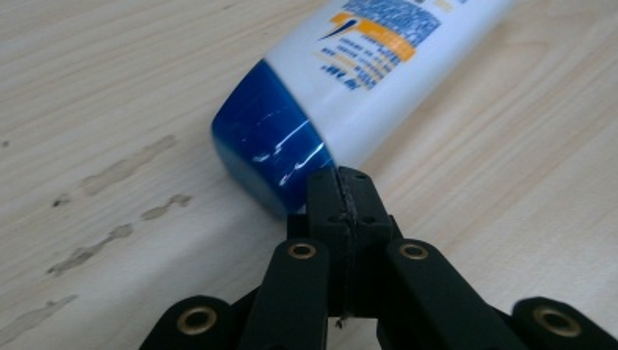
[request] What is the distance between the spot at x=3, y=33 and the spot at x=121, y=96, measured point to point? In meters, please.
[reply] 0.070 m
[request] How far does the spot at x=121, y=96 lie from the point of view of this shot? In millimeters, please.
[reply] 147 mm
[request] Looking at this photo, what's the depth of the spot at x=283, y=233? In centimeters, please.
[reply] 12.6 cm
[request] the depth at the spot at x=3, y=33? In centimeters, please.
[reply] 15.7 cm
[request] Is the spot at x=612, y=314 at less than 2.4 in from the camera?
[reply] no
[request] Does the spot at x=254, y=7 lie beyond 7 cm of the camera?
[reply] yes
